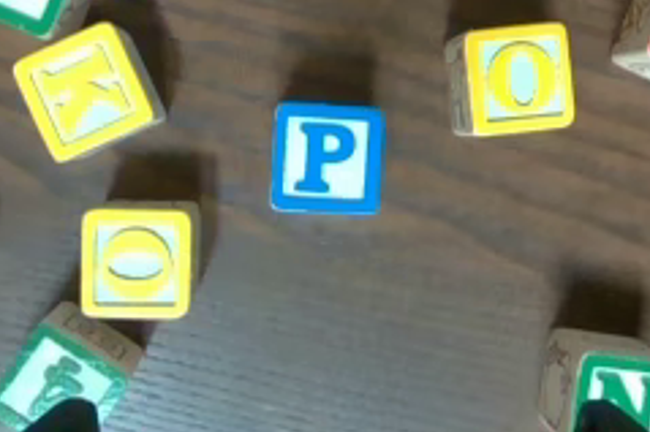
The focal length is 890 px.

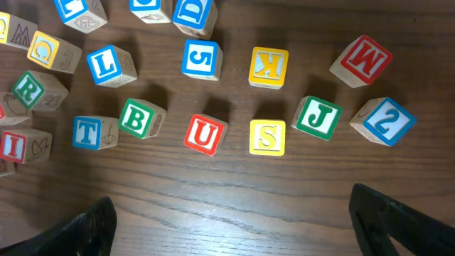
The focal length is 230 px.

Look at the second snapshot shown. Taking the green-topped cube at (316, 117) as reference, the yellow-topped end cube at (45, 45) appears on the left side in the photo.
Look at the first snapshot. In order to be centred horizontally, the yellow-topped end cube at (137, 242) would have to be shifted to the right.
